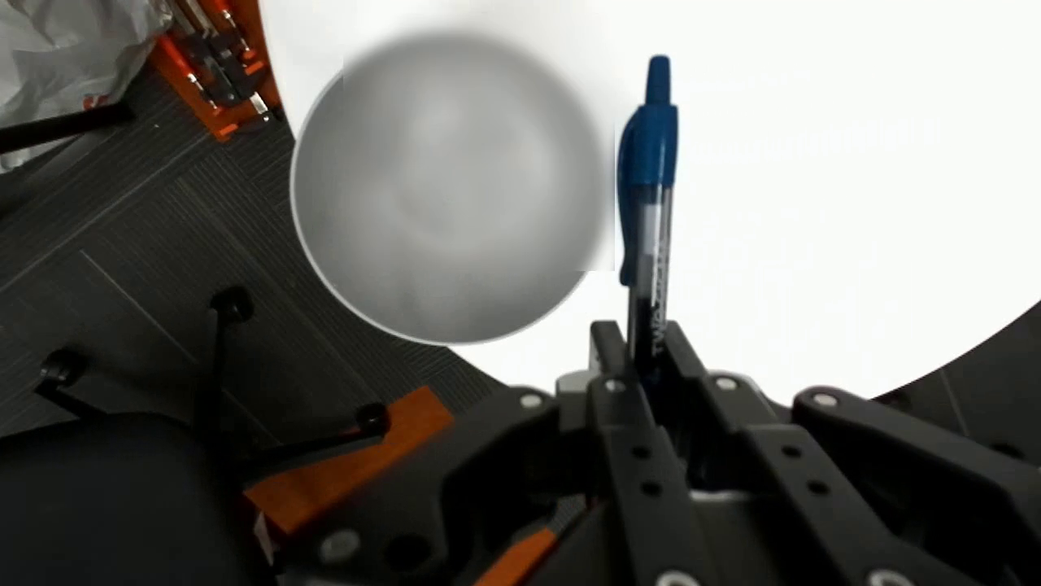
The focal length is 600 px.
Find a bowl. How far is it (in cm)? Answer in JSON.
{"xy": [446, 187], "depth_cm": 38.5}
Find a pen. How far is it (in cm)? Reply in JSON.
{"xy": [651, 154], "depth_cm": 14.2}
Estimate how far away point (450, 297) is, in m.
0.380
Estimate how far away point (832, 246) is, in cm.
39.7
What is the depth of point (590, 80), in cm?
35.4
